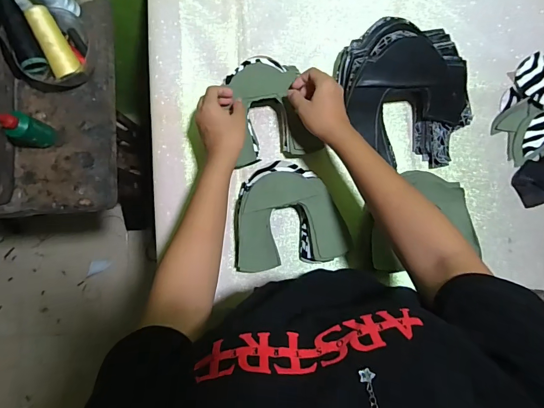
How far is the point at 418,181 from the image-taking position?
0.55 meters

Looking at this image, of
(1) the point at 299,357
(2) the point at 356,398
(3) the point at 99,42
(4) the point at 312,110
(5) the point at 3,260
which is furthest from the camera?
(5) the point at 3,260

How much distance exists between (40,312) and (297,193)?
124.6cm

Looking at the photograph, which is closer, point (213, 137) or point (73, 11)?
point (213, 137)

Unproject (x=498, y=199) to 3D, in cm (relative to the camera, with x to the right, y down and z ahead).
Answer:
(36.9, -0.8, 59.7)

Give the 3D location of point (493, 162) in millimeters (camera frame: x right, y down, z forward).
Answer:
(363, -68, 600)

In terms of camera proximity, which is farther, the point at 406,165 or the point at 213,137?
the point at 406,165

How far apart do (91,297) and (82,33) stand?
1019 mm

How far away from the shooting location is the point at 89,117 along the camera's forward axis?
2.102ft

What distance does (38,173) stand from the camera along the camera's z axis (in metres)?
0.64

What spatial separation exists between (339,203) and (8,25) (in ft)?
1.93

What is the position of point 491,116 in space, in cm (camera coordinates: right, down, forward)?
(36.2, -14.4, 60.4)

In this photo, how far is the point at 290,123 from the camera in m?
0.58

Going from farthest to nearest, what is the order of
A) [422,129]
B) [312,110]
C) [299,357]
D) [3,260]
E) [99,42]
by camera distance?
[3,260], [99,42], [422,129], [312,110], [299,357]

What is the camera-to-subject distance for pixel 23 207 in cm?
63.6

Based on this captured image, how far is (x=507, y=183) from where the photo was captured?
0.60 m

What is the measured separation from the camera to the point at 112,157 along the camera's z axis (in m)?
0.65

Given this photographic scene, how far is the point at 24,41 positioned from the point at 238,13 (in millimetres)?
342

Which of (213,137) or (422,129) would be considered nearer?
(213,137)

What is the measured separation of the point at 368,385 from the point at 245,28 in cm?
60.2

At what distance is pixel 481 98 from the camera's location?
610 millimetres

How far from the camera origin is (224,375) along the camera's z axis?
240 mm

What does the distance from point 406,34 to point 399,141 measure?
16.4 centimetres
